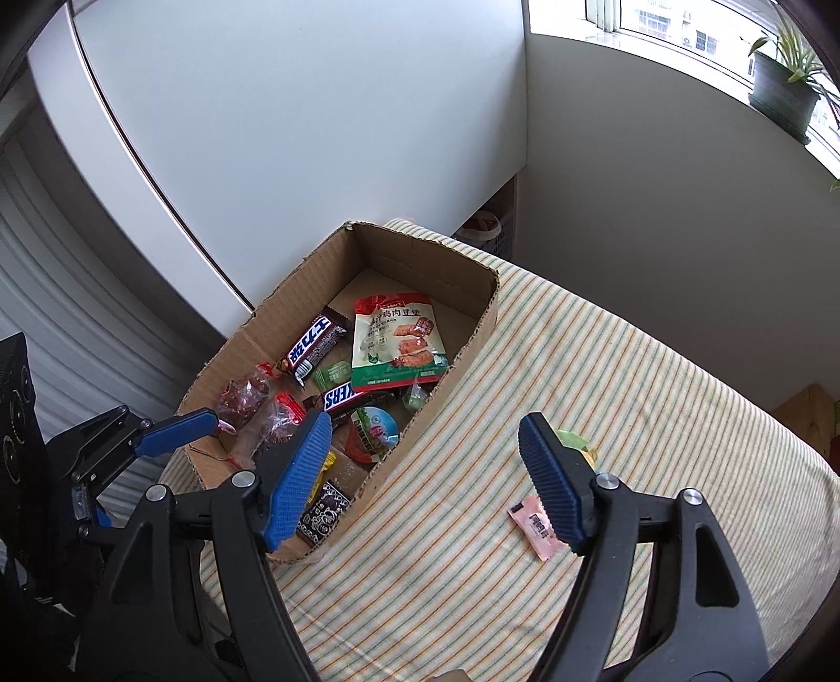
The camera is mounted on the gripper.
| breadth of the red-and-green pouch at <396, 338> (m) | 0.07 |
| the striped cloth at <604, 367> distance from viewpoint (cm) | 24 |
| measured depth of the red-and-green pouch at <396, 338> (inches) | 10 |
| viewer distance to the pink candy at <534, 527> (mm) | 187 |
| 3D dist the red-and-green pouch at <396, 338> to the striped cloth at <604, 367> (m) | 0.18 |
